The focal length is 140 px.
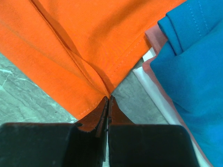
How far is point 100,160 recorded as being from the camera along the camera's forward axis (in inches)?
2.96

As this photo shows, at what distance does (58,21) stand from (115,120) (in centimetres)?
10.5

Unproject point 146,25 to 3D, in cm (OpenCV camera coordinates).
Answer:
(3.2, -5.7, 13.4)

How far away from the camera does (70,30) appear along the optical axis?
12.9 cm

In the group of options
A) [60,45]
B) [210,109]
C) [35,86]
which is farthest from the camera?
[35,86]

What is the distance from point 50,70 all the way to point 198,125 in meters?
0.137

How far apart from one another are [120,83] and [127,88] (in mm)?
10

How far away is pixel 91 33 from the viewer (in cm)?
12.9

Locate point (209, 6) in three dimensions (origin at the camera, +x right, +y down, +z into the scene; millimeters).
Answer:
(62, -50, 89)

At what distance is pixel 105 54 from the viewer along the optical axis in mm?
139

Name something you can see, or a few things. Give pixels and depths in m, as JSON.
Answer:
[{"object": "orange cloth", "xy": [80, 52], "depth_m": 0.134}]

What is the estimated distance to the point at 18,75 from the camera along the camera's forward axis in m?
0.142

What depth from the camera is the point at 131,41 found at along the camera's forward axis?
137mm

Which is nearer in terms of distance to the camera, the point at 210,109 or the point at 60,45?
the point at 210,109

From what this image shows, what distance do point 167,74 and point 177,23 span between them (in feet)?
0.121

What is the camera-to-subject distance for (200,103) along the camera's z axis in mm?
87

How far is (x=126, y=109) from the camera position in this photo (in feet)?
0.539

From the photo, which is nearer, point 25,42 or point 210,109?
point 210,109
